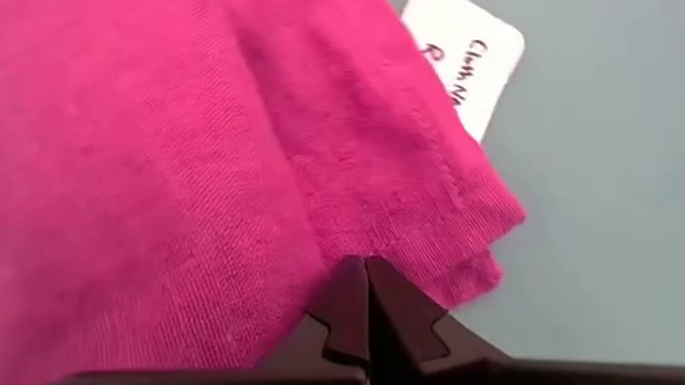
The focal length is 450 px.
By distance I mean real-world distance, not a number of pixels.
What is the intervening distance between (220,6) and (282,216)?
0.061m

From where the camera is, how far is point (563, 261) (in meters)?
0.139

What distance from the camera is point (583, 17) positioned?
159 millimetres

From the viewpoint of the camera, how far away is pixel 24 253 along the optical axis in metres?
0.095

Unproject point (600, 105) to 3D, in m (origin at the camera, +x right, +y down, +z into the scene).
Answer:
(0.085, -0.029, 0.154)

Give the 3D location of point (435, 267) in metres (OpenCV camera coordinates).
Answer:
(0.023, 0.019, 0.111)

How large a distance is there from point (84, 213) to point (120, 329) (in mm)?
27

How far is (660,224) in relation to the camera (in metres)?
0.150

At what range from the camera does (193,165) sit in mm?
102

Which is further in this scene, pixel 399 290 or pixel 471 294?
pixel 471 294

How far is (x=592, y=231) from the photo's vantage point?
144 millimetres

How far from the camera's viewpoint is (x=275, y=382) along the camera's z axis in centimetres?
3.4

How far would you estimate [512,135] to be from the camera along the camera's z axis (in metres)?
0.144

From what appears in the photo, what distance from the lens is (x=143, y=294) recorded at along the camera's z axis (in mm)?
95

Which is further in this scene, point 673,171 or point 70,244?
point 673,171

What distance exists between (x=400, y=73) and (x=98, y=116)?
0.253ft

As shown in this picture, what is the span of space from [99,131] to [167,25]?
0.032 metres

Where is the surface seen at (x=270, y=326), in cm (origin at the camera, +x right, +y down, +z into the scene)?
(-1.6, 3.0, 9.7)

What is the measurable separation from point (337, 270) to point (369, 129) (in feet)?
0.131

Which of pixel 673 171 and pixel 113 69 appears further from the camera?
pixel 673 171

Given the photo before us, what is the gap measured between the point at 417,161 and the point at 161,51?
70 millimetres
